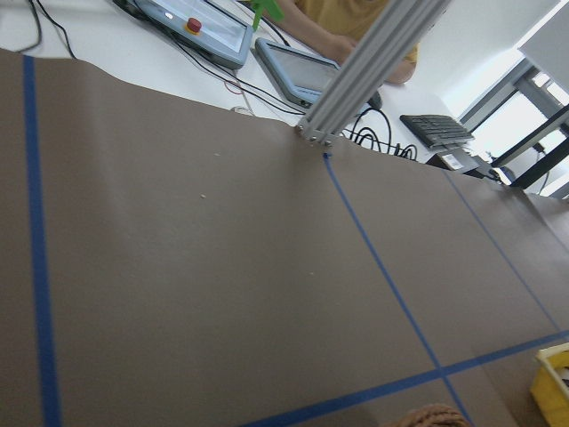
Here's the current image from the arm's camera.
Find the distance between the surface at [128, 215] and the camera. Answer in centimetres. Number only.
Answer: 37.9
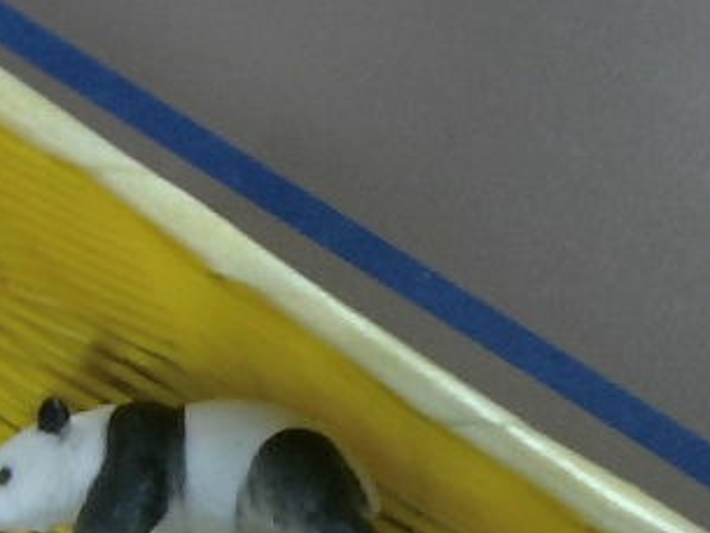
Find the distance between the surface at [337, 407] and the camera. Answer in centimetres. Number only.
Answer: 22.8
